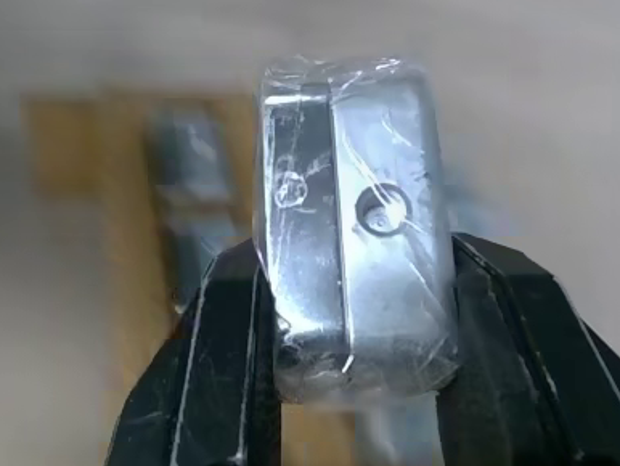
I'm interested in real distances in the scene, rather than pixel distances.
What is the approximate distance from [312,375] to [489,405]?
0.90 inches

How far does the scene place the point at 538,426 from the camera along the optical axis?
62mm

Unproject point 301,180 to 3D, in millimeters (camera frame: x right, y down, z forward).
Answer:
(-1, -7, 88)

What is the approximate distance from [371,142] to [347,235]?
0.015m

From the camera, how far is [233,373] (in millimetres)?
65

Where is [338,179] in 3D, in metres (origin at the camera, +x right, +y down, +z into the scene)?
(0.004, -0.007, 0.087)

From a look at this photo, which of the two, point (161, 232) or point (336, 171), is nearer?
point (336, 171)

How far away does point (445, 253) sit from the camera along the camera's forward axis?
0.082 meters

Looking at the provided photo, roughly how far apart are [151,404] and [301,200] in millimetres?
35

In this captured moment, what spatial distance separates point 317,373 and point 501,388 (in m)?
0.024

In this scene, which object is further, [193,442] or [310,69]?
[310,69]

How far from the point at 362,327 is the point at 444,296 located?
0.011 meters

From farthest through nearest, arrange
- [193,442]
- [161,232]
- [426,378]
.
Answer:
[161,232] → [426,378] → [193,442]

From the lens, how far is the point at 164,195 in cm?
21.3

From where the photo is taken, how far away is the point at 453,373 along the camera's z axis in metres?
0.079

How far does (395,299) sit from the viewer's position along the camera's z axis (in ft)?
0.261

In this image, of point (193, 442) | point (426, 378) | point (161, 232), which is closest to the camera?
point (193, 442)

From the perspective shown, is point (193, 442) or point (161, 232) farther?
point (161, 232)

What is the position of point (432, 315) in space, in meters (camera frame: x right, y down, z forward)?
(0.015, 0.010, 0.079)

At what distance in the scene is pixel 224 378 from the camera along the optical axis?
6.4cm

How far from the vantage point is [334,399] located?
84mm

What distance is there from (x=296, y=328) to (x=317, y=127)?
1.18 inches

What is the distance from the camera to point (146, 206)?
0.706 feet
